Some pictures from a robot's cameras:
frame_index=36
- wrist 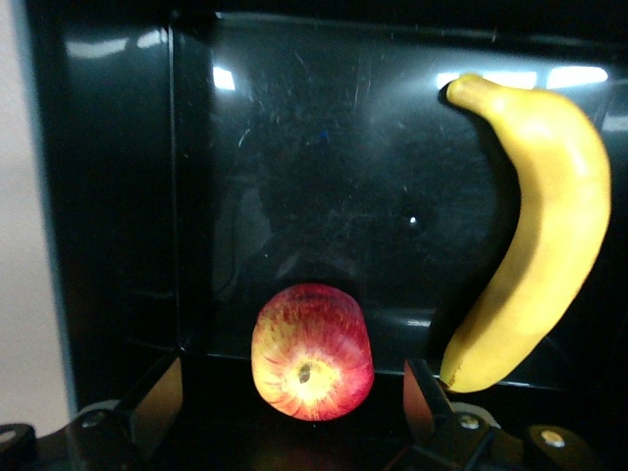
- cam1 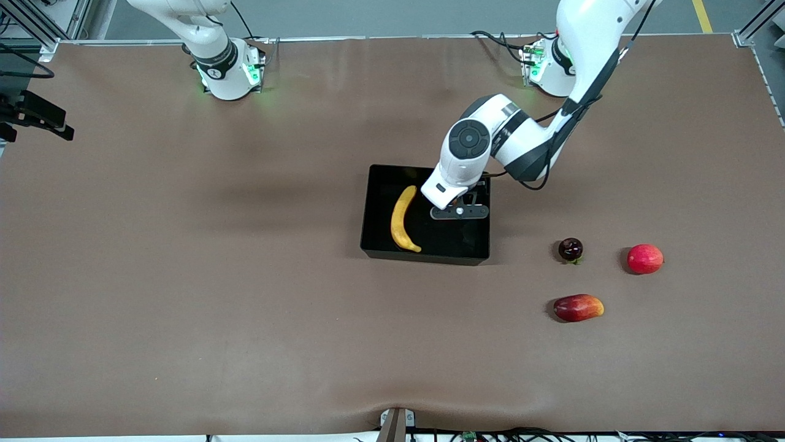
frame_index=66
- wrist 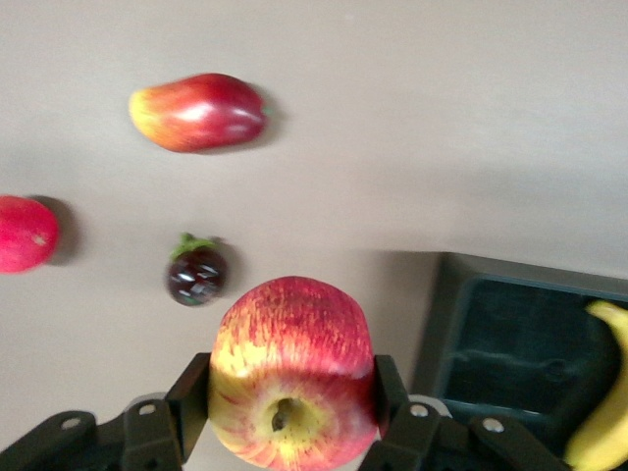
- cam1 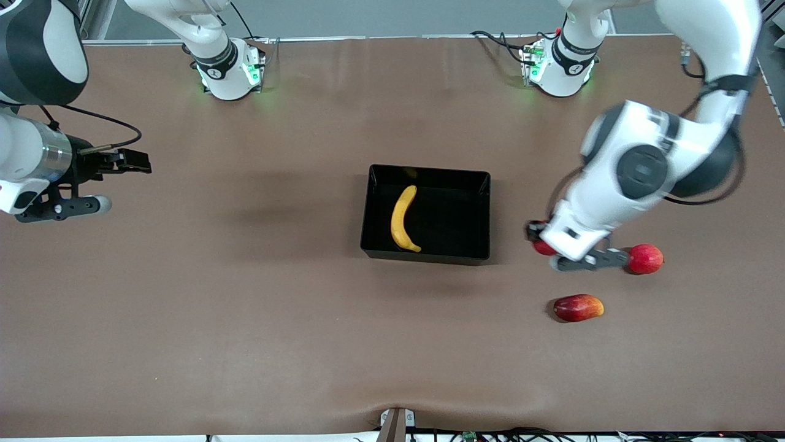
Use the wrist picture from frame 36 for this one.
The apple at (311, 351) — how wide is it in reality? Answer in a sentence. It measures about 6.4 cm.
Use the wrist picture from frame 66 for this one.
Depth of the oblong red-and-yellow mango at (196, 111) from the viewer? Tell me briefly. Maybe 31.2 cm.
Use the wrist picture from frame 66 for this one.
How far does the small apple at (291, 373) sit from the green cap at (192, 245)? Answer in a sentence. They're about 26.8 cm apart.
